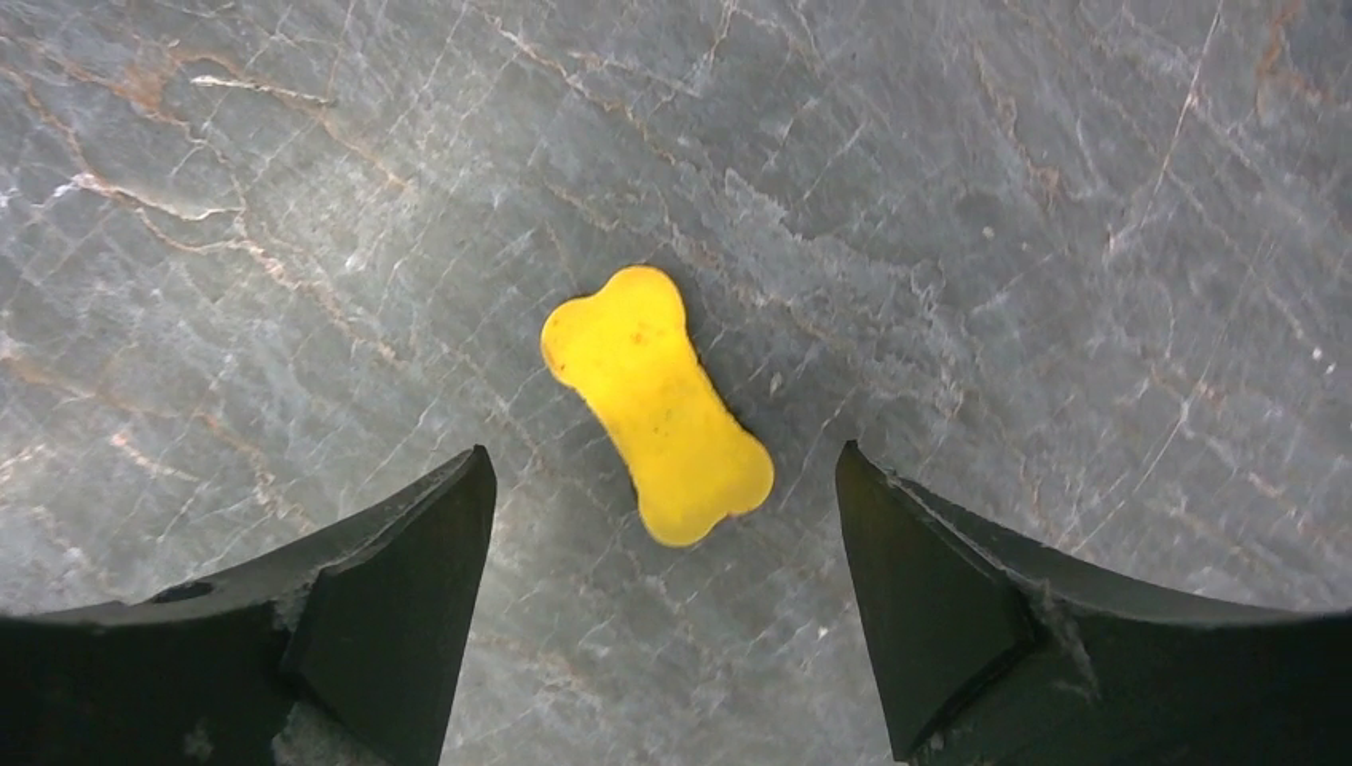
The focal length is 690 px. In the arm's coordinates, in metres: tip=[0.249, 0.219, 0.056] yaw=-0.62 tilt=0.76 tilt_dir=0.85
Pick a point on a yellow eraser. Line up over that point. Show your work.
Yellow eraser: at (617, 350)
Going straight down, the gripper lands at: (656, 433)
Error right in the image ≈ -0.009 m
Error up in the image ≈ 0.022 m
Image right, in the arm's axes = (cos(yaw), sin(yaw)) = (cos(-0.62), sin(-0.62)) = (0.814, -0.581)
Image up, in the arm's axes = (-sin(yaw), cos(yaw)) = (0.581, 0.814)
Move = error right × image right + error up × image up = -0.009 × (0.814, -0.581) + 0.022 × (0.581, 0.814) = (0.005, 0.023) m
Goal = tip + move = (0.249, 0.219) + (0.005, 0.023) = (0.254, 0.242) m
Distance to move = √(0.005² + 0.023²) = 0.024 m
Lined up already (within 0.02 m)? 0.024 ≥ 0.02, so no
